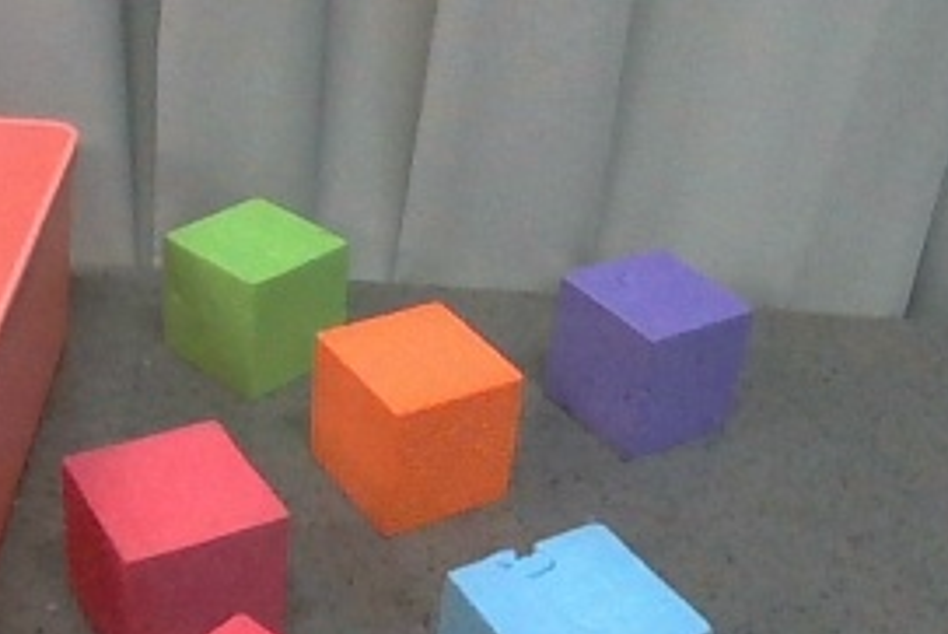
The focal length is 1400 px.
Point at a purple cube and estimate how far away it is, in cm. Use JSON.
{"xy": [652, 338], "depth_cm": 57.3}
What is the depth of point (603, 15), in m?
0.64
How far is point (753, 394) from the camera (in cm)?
65.9
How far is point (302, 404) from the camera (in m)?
0.63
